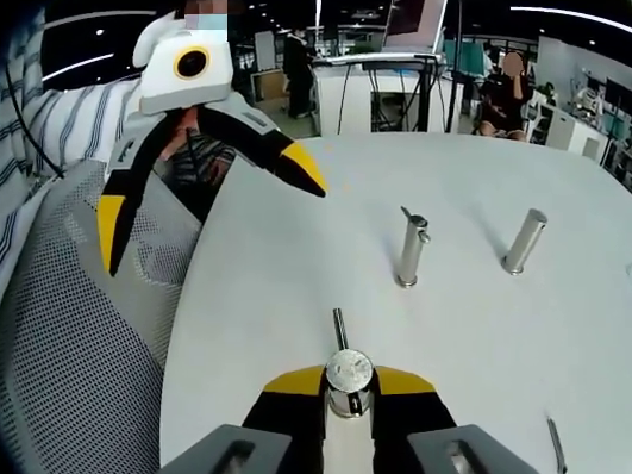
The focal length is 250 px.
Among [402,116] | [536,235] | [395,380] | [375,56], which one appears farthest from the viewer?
[402,116]

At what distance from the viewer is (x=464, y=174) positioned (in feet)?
1.076

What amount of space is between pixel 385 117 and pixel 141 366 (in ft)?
9.041

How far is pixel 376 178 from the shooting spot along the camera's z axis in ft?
1.083

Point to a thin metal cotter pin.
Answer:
[340,324]

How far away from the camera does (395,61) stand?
0.437 metres

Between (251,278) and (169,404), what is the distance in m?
0.131

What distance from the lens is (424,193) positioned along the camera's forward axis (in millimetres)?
293

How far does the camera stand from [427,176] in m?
0.325

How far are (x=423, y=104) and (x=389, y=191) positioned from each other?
563 millimetres

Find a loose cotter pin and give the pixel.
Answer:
(556, 444)

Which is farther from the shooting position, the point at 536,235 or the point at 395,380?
the point at 536,235

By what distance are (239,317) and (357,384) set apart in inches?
4.92

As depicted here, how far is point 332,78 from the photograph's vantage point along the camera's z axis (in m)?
1.651

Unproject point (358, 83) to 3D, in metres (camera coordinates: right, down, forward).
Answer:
(0.290, -1.140, 1.605)

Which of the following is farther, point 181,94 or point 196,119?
point 196,119

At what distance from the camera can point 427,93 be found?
63.5 centimetres

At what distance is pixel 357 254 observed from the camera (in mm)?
226

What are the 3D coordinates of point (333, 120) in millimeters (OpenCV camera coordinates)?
(129, -939, 1885)
